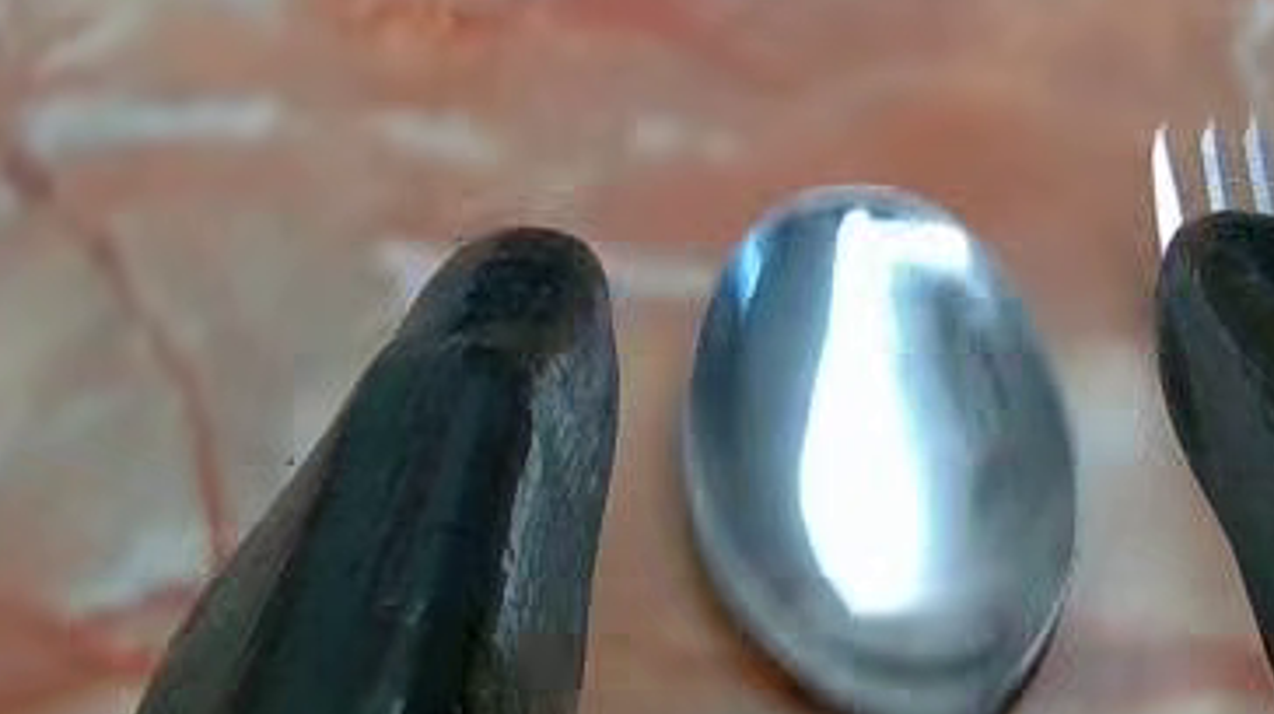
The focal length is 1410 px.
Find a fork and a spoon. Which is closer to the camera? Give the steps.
Fork: pixel (1223, 169), depth ≈ 18.4 cm
Spoon: pixel (880, 414), depth ≈ 14.3 cm
Depths: 14.3 < 18.4
Closer: spoon
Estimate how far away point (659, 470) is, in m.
0.144
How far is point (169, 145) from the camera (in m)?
0.189
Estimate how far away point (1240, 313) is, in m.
0.088
